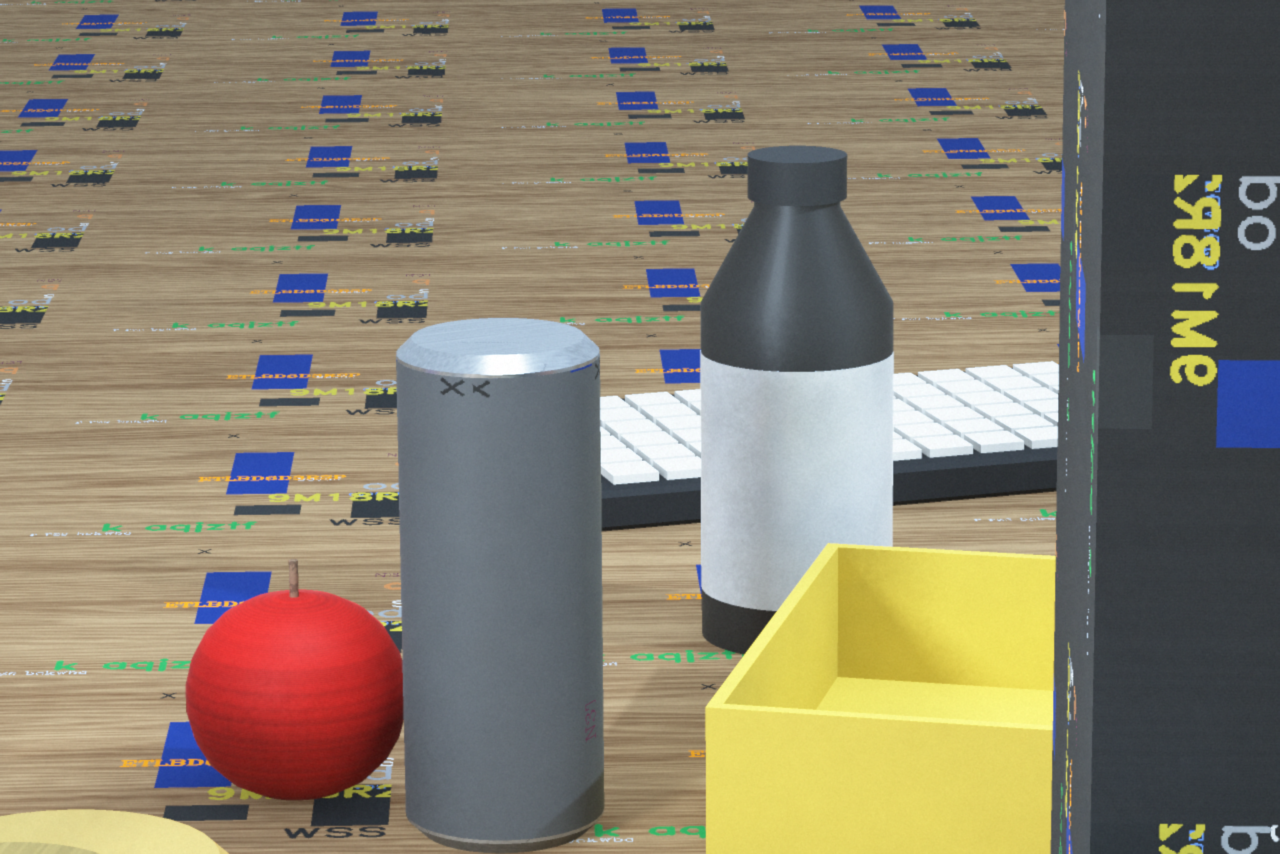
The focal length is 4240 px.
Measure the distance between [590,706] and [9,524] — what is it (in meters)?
0.39

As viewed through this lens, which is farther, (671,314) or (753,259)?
(671,314)

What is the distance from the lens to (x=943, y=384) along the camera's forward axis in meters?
1.56

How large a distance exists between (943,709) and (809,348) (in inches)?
4.60

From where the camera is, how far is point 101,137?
2183 millimetres

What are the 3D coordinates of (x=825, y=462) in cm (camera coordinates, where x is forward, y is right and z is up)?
(126.6, 5.5, -1.1)

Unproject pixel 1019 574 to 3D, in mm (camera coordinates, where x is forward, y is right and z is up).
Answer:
(1232, 110, -43)

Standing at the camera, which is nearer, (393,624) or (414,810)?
(414,810)

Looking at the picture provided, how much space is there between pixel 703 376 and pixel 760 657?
16.3 cm

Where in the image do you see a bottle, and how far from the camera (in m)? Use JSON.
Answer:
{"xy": [791, 394], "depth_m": 1.261}

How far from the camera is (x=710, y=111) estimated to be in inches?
88.47

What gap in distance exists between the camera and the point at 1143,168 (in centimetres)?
71.2

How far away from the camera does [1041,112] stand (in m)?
2.24

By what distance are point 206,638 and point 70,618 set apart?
0.629 feet

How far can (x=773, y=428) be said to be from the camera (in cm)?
126.4

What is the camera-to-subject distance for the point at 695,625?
4.318 ft

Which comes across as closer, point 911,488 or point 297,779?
point 297,779

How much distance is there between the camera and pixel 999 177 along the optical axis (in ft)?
6.74
